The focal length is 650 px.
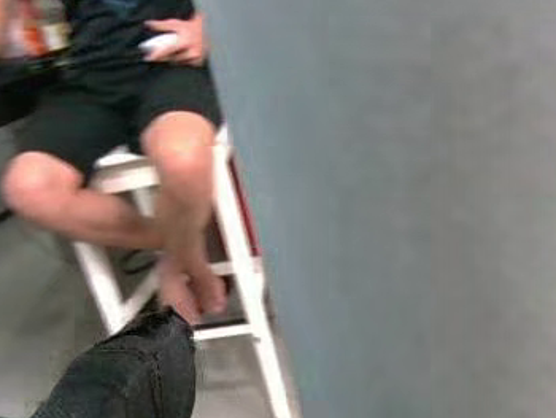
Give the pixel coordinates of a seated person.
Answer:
[107, 81]

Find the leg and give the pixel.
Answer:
[488, 274]

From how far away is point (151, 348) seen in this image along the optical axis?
89 millimetres

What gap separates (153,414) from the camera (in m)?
0.082

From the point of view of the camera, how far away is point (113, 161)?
1.082m

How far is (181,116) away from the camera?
1038 millimetres

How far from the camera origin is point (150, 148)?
3.414 ft

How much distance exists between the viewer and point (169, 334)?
9.7cm
